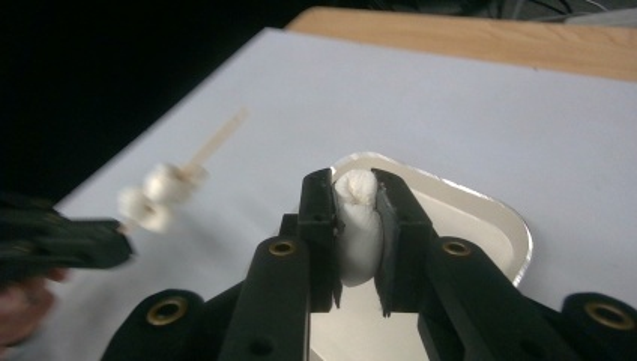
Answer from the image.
### Depth of the point at (x=304, y=69) minus depth of the point at (x=582, y=27)? I need it in centimeters.
9.6cm.

### Depth of the point at (x=33, y=124) minus depth of the point at (x=274, y=232)? I need it in centimeters.
38.8cm.

### Depth of the point at (x=280, y=161) minus depth of the point at (x=618, y=166)? I need it in centimeters.
11.7cm.

### From the camera, how far is the point at (x=126, y=89)? I need it in centimeters.
76.2cm.

### need distance the point at (x=280, y=161) to the point at (x=274, y=232)
I need it in centimeters.
8.0cm.

